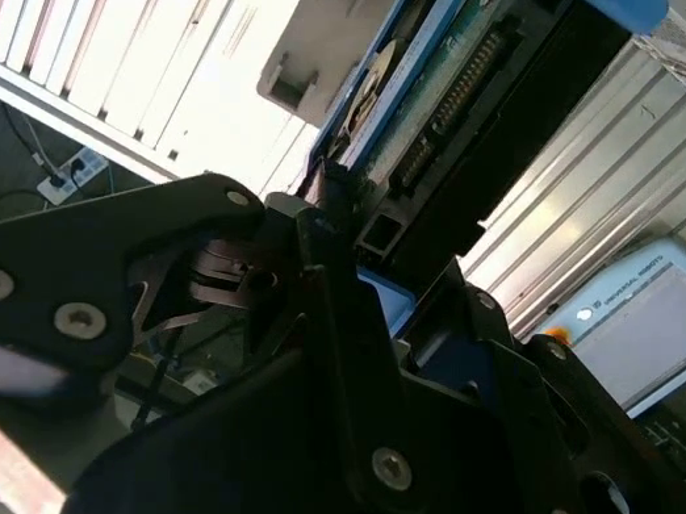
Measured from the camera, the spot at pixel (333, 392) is 0.077 meters away.
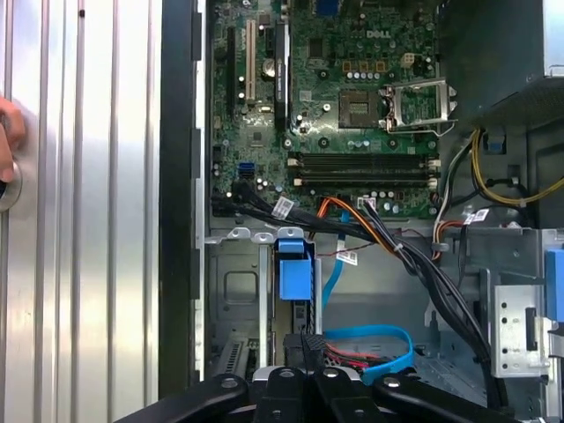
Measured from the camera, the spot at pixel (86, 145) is 0.390 meters away.
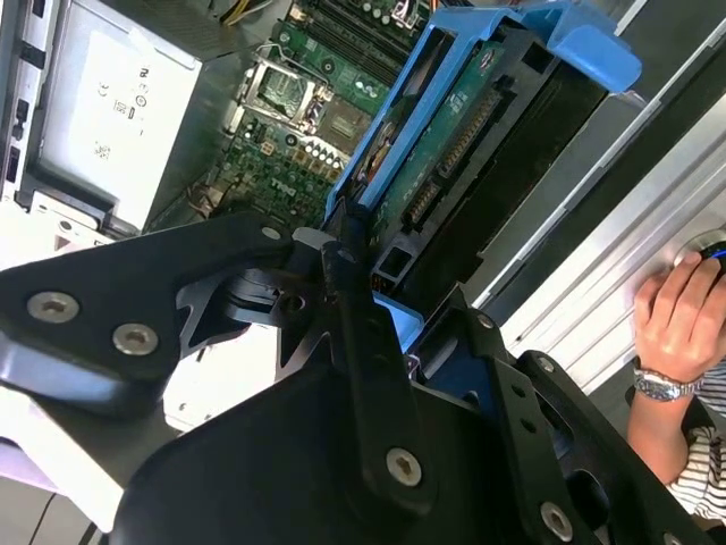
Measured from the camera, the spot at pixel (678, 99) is 0.243 meters away.
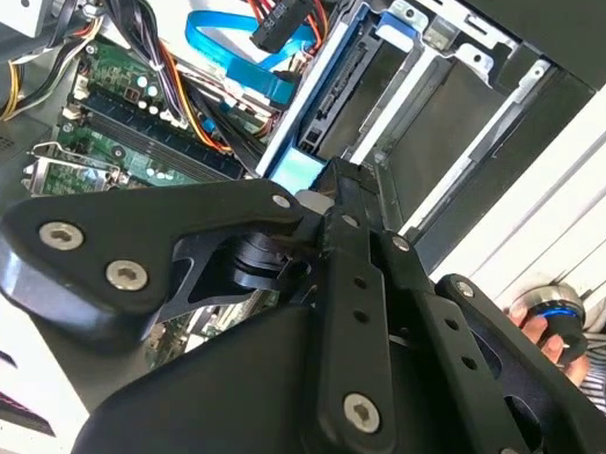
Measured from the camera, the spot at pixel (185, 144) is 0.365 meters away.
